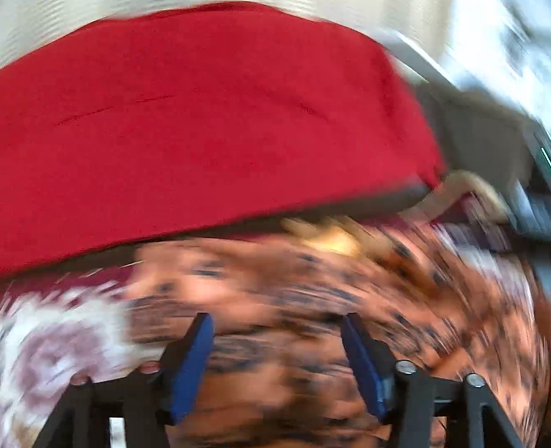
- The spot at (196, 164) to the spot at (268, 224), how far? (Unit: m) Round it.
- approx. 0.16 m
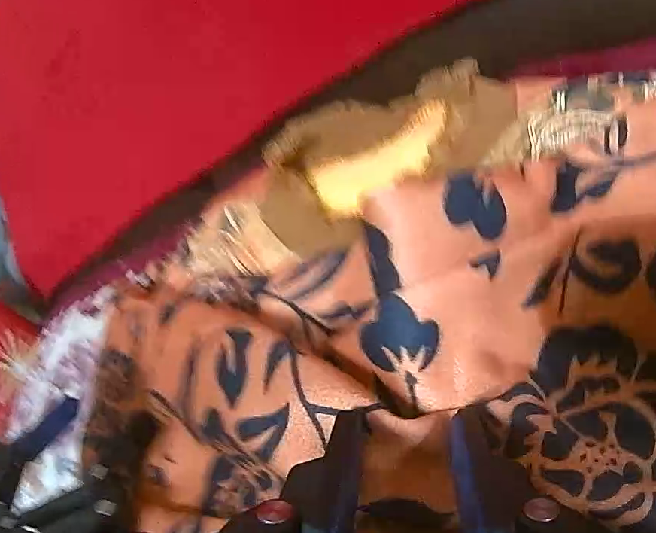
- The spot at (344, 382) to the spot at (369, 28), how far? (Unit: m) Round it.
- approx. 0.28 m
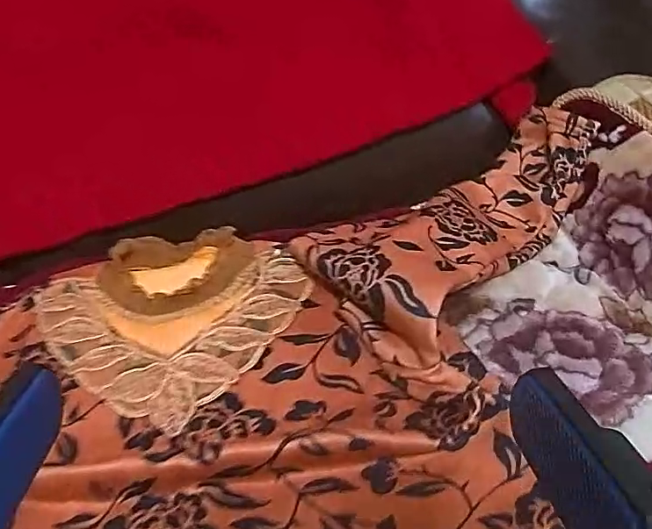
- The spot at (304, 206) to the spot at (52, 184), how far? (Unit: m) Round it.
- approx. 0.31 m
